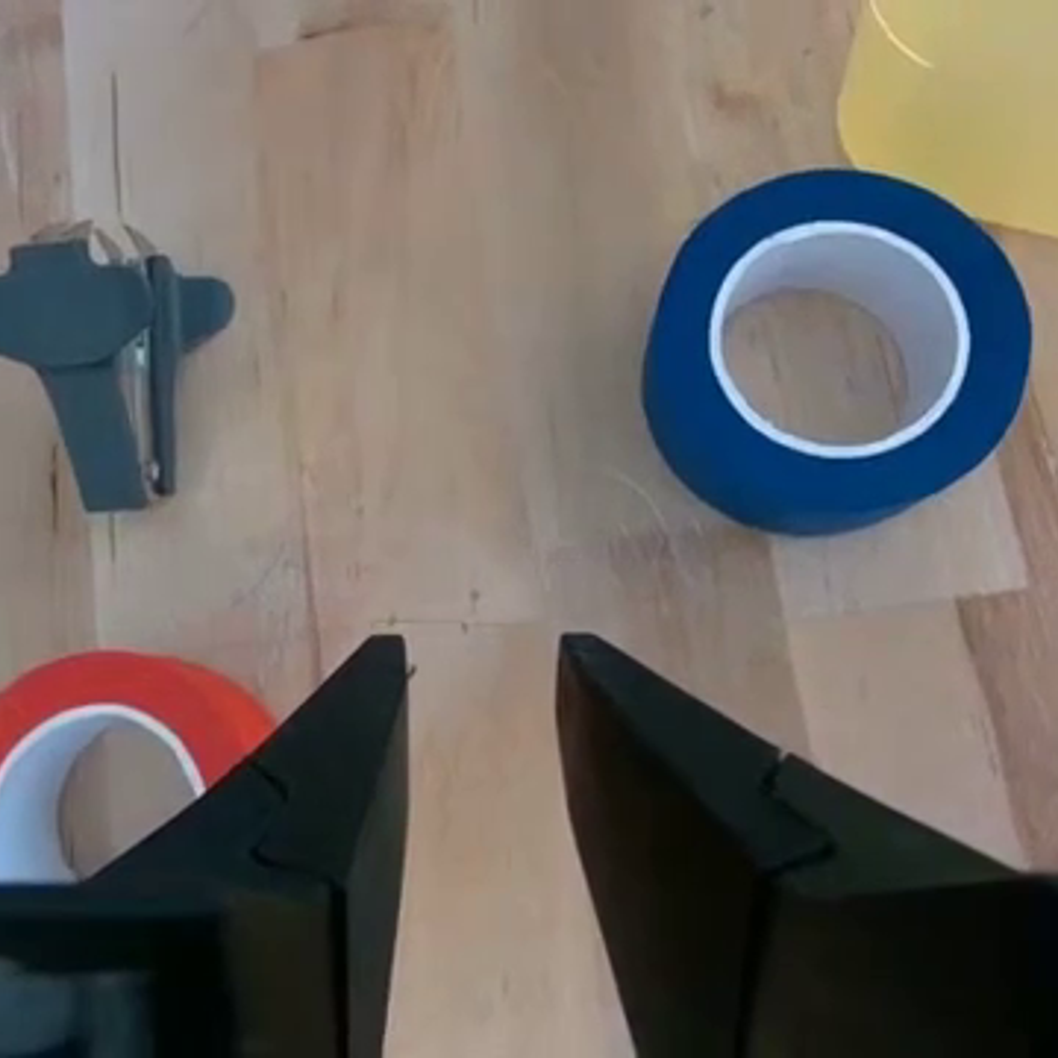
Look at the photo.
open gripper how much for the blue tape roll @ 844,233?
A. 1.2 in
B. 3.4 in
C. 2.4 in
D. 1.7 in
C
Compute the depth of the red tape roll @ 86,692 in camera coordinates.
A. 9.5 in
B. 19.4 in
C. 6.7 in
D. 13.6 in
C
